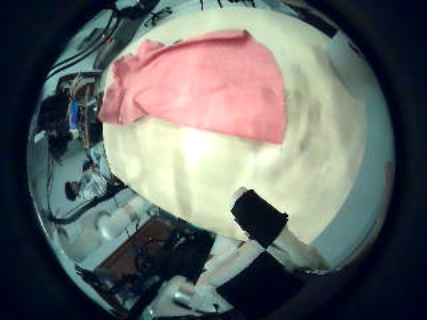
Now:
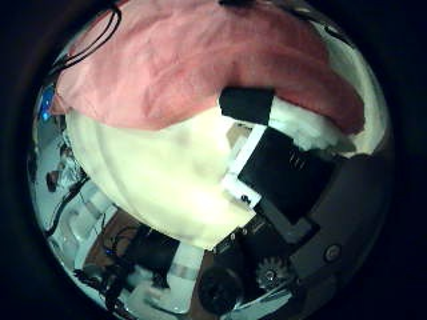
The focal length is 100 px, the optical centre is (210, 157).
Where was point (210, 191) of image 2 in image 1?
[251, 158]
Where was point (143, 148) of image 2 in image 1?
[219, 141]
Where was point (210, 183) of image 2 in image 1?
[251, 153]
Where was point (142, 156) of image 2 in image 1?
[216, 145]
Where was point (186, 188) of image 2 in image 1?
[239, 159]
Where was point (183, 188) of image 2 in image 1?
[237, 160]
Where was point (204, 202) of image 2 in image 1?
[248, 166]
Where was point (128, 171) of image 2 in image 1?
[201, 158]
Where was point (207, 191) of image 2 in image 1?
[249, 158]
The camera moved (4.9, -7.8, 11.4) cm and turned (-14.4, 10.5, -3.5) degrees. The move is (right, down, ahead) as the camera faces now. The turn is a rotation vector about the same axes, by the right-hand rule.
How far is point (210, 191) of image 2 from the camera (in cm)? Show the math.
Match in image 1: (251, 158)
Lens distortion: small
With the camera's turn undone = (251, 158) rotated by (14.4, -10.5, 3.5) degrees = (232, 135)
Parallax in y = 135 - 191 = -56 px
Pixels from centre = 135 - 157 = -22 px
Depth = (focal length * move down - pixels from centre * move ahead) / parallax = (100 * (-7.8) - (-22) * 11.4) / (-56) = (-780 - (-250.8)) / (-56) = -529.2 / (-56) = 9.5 cm
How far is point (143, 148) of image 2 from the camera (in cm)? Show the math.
Match in image 1: (219, 141)
Lens distortion: too large to triangulate
Estimated depth ~ 8.6 cm
